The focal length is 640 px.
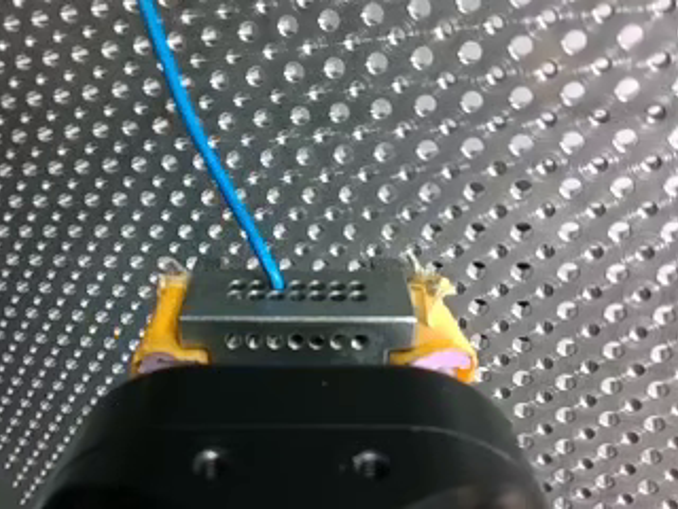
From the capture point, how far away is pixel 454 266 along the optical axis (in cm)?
31.4

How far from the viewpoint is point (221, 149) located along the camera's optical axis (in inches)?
12.94

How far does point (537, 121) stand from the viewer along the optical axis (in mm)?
277

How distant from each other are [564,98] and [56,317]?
339mm

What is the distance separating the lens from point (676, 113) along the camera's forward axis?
25.8 cm

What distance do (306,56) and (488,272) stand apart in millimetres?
132

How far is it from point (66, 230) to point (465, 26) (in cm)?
26.1

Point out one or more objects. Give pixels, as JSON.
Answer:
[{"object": "grey connector", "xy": [299, 304]}, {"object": "blue cable", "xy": [210, 149]}]

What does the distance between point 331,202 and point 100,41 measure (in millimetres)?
145

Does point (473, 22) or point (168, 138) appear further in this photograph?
point (168, 138)

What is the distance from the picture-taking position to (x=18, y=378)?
0.463m

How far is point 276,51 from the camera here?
0.299 meters

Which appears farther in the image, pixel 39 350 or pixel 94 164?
pixel 39 350

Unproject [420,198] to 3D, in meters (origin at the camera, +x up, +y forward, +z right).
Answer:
(0.027, 0.306, 0.038)

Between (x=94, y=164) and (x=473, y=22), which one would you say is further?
(x=94, y=164)

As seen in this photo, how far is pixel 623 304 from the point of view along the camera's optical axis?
0.296m

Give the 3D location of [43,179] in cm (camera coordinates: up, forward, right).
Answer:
(4.5, 37.5, -17.7)

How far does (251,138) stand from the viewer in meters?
0.322
